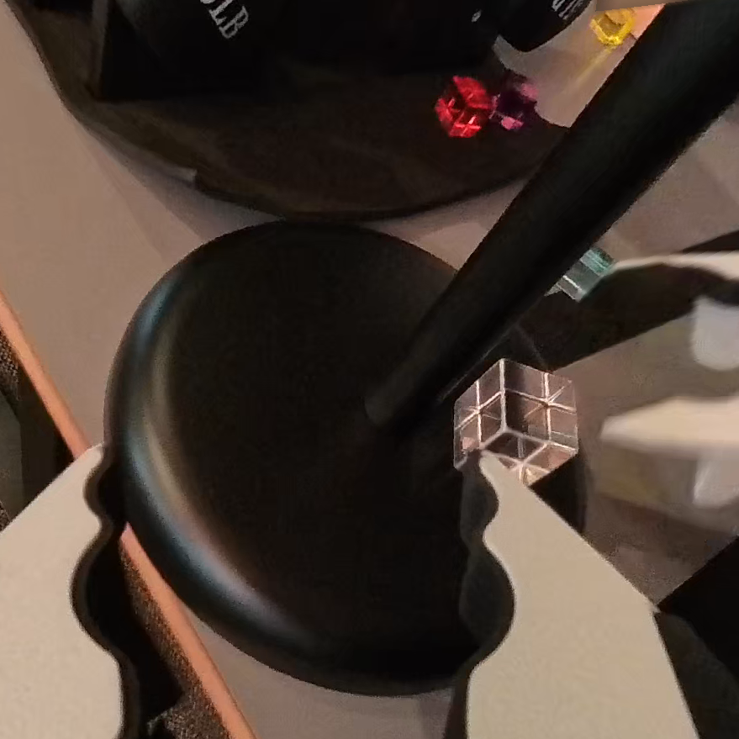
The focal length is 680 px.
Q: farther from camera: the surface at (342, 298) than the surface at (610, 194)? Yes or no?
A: Yes.
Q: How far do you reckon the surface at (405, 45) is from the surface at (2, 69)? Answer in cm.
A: 25.6 centimetres.
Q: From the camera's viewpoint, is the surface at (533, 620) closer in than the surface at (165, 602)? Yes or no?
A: Yes.
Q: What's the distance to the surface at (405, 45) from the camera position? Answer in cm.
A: 51.3 centimetres.
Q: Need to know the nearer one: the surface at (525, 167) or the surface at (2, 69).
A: The surface at (2, 69).
